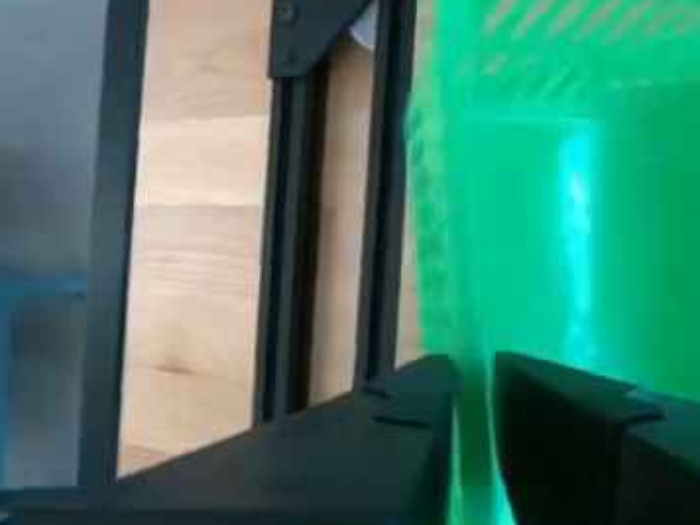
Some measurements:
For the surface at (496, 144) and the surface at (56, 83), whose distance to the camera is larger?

the surface at (56, 83)

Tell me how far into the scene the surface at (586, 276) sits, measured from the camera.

0.191 m

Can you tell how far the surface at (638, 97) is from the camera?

0.183 m

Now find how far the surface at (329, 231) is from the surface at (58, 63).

1.456 m

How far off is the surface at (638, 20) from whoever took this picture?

0.152 m

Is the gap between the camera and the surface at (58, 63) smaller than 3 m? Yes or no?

yes

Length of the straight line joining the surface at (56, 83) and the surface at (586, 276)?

1.594 m

